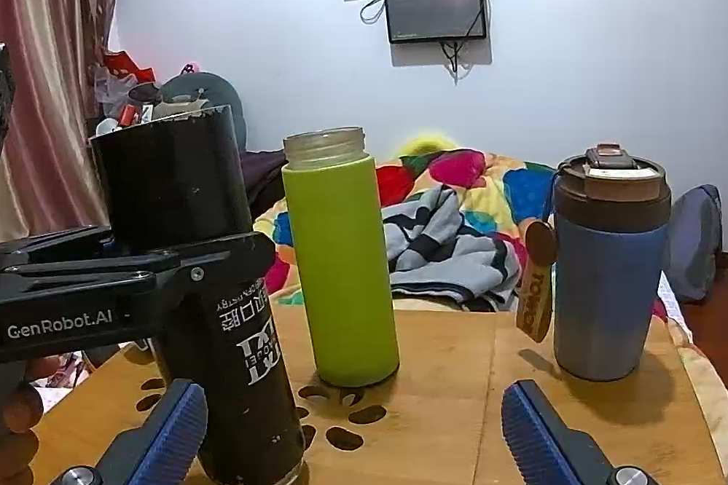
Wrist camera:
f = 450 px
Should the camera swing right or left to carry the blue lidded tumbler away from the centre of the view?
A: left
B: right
A
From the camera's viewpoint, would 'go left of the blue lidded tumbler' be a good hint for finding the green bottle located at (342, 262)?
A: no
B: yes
B
